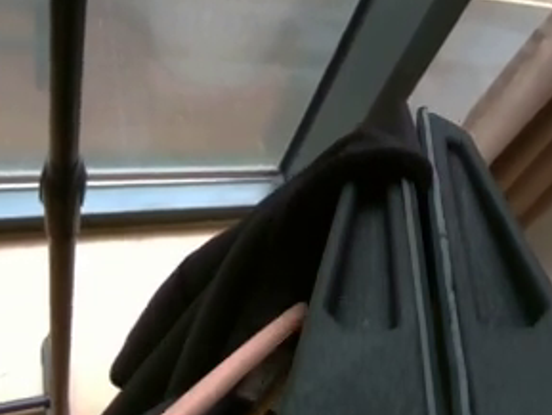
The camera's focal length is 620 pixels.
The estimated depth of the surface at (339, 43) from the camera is 4.0 feet.
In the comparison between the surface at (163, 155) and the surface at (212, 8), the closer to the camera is the surface at (212, 8).
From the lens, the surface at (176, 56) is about 3.9 feet away.
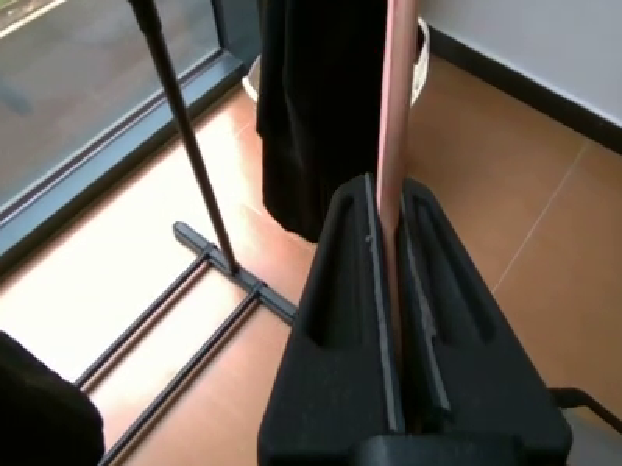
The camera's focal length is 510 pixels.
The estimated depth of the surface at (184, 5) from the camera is 4.6 feet.
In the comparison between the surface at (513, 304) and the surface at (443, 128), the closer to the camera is the surface at (513, 304).
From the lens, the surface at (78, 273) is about 4.3 feet away.
